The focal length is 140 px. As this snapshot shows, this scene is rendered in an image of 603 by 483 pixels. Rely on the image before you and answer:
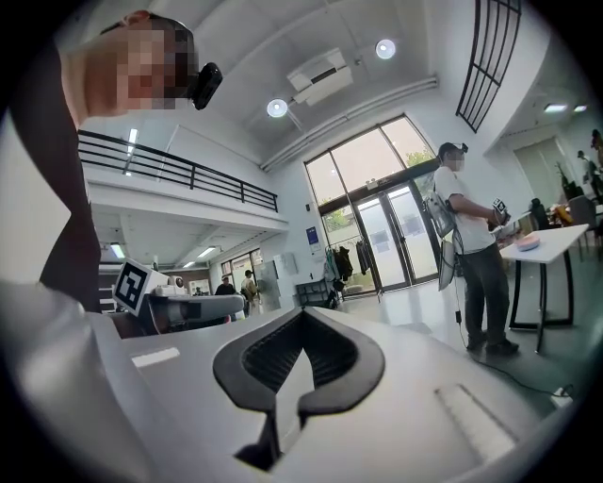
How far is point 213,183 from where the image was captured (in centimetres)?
268.5

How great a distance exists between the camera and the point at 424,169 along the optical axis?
8.405ft

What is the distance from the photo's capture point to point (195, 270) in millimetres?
5811

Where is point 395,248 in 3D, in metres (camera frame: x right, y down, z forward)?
(2.113, 0.240, 2.942)

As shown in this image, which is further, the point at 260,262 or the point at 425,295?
the point at 260,262

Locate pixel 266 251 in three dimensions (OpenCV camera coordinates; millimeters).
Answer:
(-1212, 435, 4576)

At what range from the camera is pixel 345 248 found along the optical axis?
3.343 metres

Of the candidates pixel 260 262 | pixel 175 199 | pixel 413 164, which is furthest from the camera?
pixel 260 262

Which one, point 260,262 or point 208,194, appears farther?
point 260,262

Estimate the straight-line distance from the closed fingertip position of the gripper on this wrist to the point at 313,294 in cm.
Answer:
373.2

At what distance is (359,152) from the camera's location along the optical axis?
3461mm

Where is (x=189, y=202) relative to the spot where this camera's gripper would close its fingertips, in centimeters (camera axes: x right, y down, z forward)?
(-192.0, -66.2, 191.1)

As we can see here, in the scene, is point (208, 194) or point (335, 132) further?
point (335, 132)

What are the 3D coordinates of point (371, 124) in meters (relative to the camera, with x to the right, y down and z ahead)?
(1.919, -3.196, 3.138)

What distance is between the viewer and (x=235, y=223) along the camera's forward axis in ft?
9.056

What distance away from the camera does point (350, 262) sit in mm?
3228

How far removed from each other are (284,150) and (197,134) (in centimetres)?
240.6

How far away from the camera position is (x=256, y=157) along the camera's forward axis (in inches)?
161.00

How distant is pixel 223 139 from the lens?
3.154m

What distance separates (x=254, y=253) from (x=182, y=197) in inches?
139.20

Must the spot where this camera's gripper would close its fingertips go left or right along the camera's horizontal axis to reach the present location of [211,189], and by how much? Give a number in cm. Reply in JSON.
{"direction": "left", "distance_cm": 193.6}

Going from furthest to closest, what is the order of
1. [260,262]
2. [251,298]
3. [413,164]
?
[260,262], [251,298], [413,164]

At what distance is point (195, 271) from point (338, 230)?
21.956ft

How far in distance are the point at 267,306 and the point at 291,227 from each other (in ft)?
8.003

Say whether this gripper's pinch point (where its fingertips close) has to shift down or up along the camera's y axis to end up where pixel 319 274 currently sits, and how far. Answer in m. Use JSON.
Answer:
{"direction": "down", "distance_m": 0.857}

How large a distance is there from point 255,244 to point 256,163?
2.734 m

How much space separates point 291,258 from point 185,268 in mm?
5397
